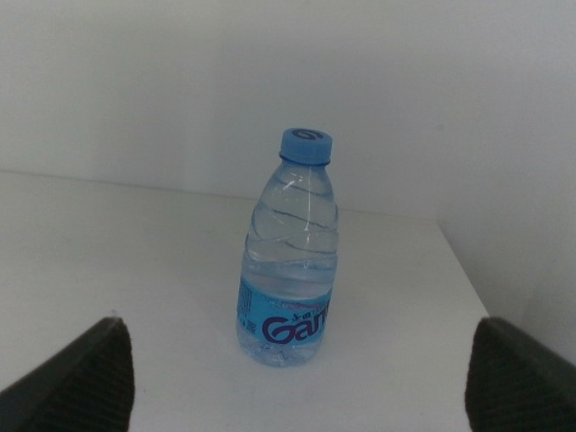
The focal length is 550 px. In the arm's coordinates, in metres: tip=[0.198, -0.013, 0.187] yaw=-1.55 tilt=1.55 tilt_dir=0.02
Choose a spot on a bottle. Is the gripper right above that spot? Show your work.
Bottle: pixel (289, 259)
Spot straight below the gripper: below the picture
Offset right in the picture ≈ 0.015 m
Offset up in the picture ≈ 0.220 m
Picture right, in the arm's axes = (cos(yaw), sin(yaw)) = (cos(-1.55), sin(-1.55)) = (0.021, -1.000)
Picture up, in the arm's axes = (-sin(yaw), cos(yaw)) = (1.000, 0.021)
Move = offset right × picture right + offset up × picture up = 0.015 × (0.021, -1.000) + 0.220 × (1.000, 0.021) = (0.220, -0.010) m
Goal = tip + move = (0.198, -0.013) + (0.220, -0.010) = (0.418, -0.023) m
Length of the move = √(0.220² + (-0.010)²) = 0.220 m
Lined up (within 0.02 m)? 0.220 ≥ 0.02, so no
